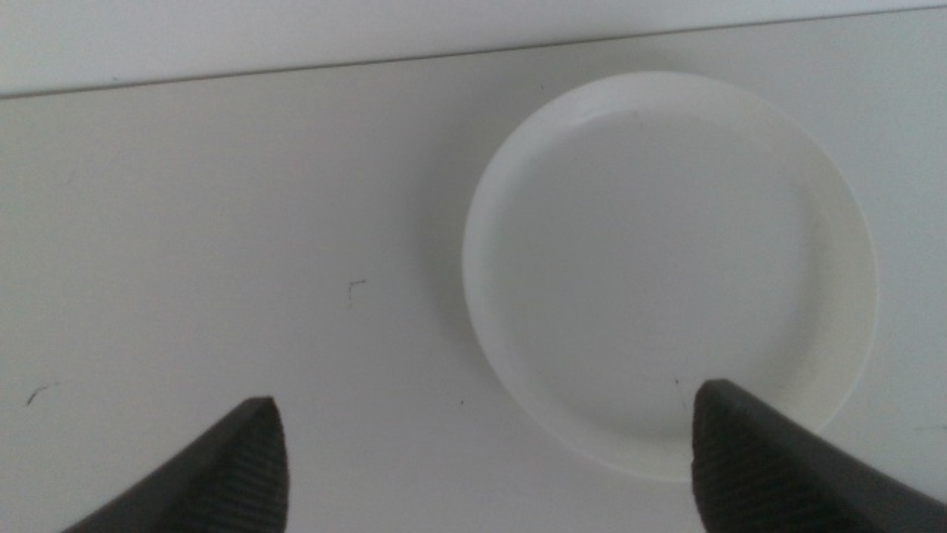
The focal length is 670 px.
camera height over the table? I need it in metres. Approx. 0.319 m
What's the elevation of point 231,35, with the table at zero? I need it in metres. Approx. 0.031 m
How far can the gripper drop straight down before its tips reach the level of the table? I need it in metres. Approx. 0.195 m
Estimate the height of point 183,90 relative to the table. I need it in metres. Approx. 0.000 m
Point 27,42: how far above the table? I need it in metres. Approx. 0.038 m
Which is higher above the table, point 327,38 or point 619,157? Point 327,38
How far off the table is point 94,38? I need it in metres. Approx. 0.037 m
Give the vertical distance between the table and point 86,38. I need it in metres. Approx. 0.037 m
